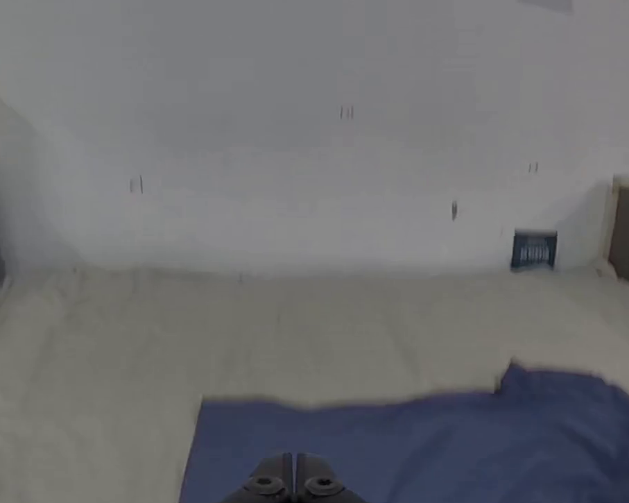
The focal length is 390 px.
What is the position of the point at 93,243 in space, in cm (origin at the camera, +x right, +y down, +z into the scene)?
(-73.1, -3.5, 118.3)

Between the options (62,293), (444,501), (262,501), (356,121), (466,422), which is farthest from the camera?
(356,121)

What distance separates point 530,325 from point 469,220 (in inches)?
19.86

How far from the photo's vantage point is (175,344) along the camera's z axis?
0.67 m

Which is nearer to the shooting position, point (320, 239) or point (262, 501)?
point (262, 501)

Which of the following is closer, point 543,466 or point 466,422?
point 543,466

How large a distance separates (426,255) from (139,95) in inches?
39.95

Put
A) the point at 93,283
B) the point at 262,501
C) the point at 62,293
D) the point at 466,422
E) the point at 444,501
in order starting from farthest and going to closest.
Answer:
the point at 93,283
the point at 62,293
the point at 466,422
the point at 444,501
the point at 262,501

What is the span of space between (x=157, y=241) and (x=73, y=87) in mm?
585

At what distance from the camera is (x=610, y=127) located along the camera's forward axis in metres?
1.10

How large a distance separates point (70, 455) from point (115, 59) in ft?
3.67

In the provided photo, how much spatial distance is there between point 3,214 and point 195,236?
77.1 centimetres

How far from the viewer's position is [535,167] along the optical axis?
1144 mm

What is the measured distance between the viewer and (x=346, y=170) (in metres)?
1.14

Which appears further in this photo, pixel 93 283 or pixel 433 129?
pixel 433 129

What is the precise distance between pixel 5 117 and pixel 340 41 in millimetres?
1156

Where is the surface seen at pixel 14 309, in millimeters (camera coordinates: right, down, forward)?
(-729, 127, 775)

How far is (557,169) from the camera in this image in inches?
45.07

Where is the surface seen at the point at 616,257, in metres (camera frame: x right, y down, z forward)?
(0.995, -0.001, 1.064)

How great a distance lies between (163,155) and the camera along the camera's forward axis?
3.678 ft

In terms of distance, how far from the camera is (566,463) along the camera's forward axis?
37.4 cm

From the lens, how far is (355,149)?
1129mm

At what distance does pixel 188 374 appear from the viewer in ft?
1.89
